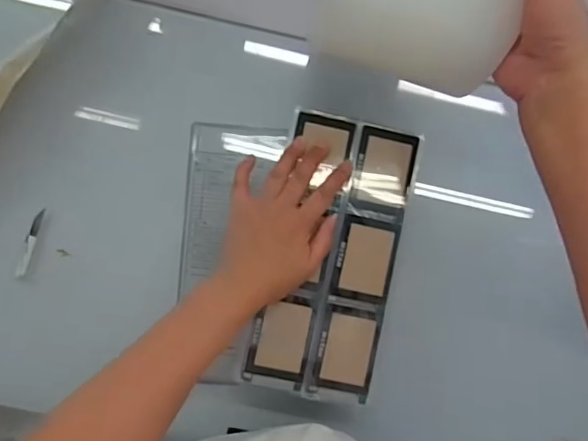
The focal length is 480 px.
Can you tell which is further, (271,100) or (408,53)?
(271,100)

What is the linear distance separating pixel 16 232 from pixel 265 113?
1.101ft

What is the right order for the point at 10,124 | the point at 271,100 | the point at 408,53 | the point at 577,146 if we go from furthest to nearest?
the point at 271,100, the point at 10,124, the point at 408,53, the point at 577,146

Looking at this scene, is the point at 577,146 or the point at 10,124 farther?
the point at 10,124

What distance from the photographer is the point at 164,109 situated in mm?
594

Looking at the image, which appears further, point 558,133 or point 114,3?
point 114,3

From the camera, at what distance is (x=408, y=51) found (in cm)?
44.7

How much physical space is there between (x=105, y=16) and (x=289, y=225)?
12.49 inches

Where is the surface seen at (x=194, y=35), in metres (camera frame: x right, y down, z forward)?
(-0.122, -0.228, 0.597)

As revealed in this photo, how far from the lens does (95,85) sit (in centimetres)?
54.5

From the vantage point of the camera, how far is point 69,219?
569 mm

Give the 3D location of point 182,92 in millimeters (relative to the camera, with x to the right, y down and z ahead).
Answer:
(-139, -159, 604)

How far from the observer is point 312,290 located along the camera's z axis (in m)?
0.495

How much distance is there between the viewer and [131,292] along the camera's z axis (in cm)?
59.0

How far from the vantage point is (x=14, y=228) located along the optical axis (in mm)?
554

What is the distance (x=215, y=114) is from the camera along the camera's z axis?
62.9cm

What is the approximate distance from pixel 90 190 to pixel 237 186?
19.7cm

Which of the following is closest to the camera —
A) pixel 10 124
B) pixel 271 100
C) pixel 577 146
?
pixel 577 146

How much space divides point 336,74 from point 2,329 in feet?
1.718

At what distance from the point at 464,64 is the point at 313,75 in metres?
0.267

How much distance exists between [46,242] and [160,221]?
13.2 centimetres

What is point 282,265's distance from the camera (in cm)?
45.4

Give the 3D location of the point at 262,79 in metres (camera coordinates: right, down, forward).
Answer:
(-0.042, -0.188, 0.644)
